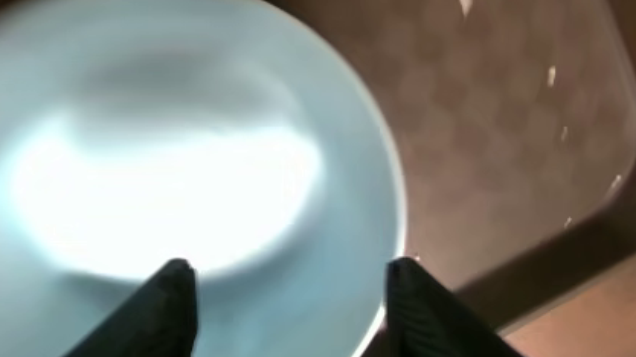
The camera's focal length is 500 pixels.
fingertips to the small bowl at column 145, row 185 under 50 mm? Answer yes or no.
no
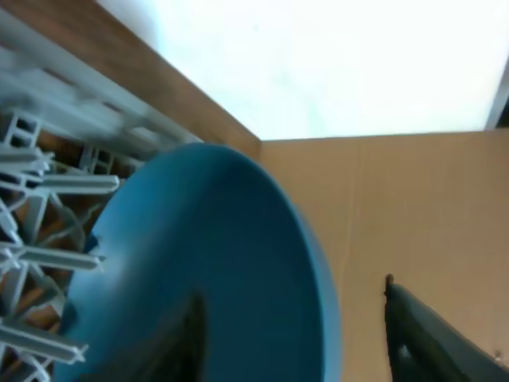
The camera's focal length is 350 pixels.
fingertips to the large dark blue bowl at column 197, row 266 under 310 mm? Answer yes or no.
yes
